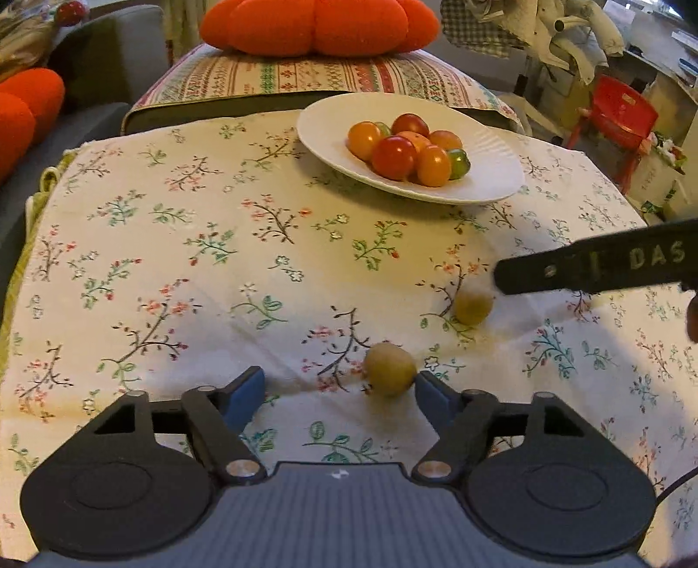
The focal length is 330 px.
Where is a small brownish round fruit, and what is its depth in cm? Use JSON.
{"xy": [388, 365], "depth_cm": 15.0}
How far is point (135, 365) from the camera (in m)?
0.16
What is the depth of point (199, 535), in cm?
4.0
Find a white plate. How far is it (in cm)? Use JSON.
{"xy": [495, 176], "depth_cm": 25.4}
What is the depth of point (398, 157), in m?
0.23
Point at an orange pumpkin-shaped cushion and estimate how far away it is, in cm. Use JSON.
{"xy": [275, 28], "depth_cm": 28.6}
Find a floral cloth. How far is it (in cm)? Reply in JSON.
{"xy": [195, 253], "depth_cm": 21.1}
